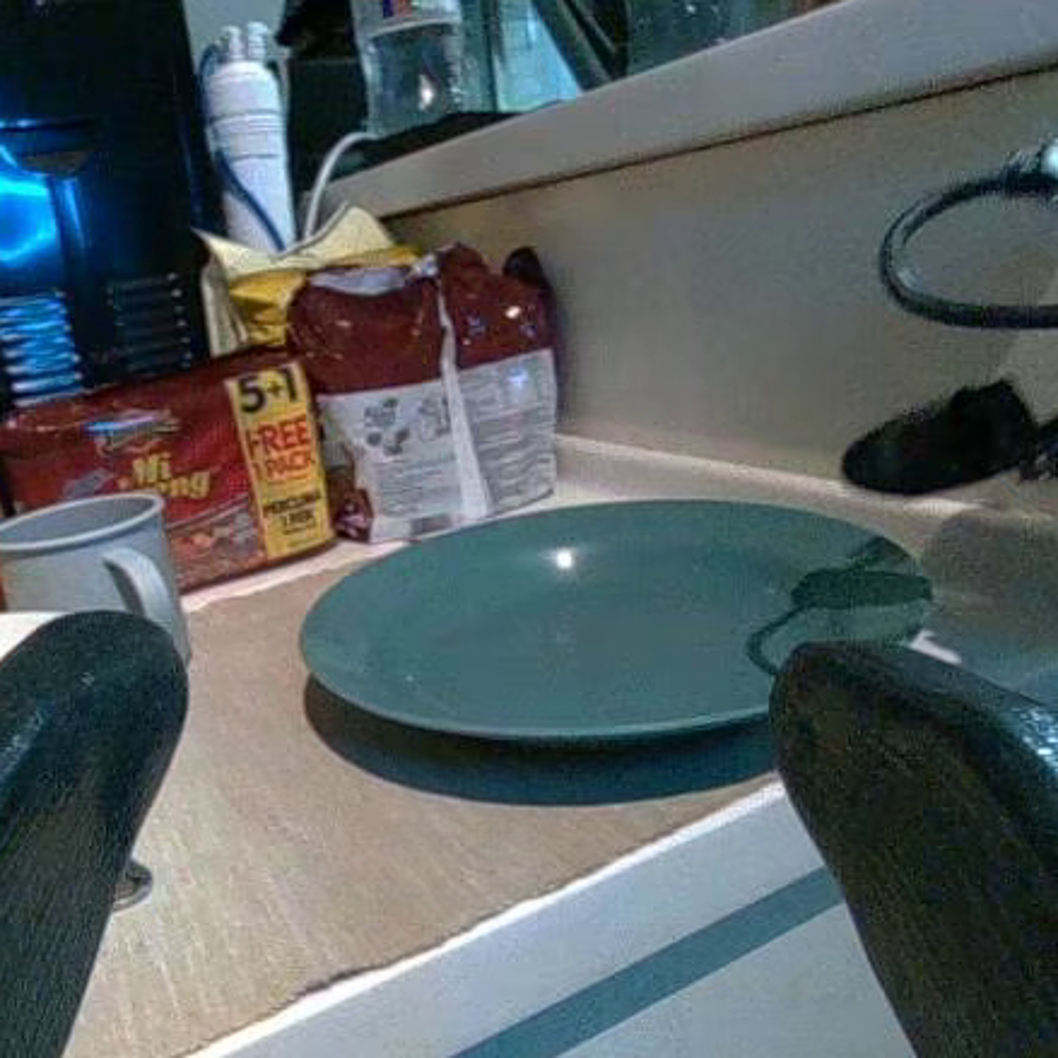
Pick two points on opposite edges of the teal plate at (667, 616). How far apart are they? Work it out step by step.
Real size: about 23.1 cm
Edge pixels: (302, 650), (928, 593)
Size in pixels = sqrt((928 - 302)^2 + (650 - 593)^2) = 629 px
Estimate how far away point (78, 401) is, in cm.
55.4
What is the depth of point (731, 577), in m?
0.431
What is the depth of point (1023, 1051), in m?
0.066
